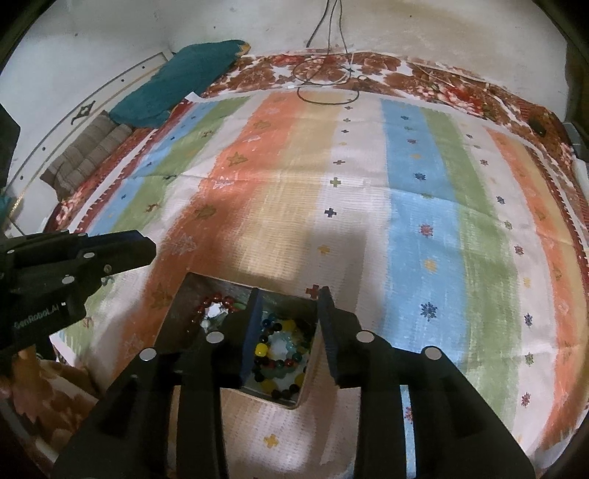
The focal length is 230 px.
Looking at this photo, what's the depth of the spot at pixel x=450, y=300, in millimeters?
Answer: 218 millimeters
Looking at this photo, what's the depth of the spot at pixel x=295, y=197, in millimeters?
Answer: 337 millimeters
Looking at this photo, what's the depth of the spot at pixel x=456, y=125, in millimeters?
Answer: 435 millimeters
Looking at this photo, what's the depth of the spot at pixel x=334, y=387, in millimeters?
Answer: 186 millimeters
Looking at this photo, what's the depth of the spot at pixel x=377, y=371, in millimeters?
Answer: 63 millimeters
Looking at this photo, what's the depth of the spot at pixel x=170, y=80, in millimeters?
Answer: 616 millimeters
